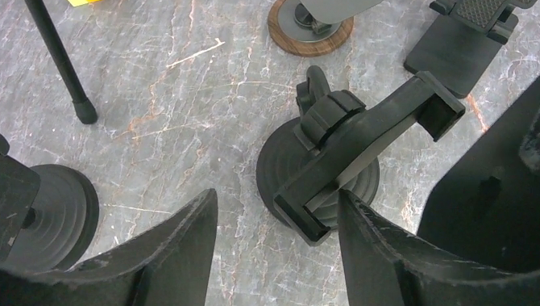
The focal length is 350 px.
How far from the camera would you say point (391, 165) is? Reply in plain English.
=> Close to 0.32 m.
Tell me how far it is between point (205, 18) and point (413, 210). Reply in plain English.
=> About 0.31 m apart.
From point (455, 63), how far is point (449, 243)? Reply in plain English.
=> I'd say 0.28 m.
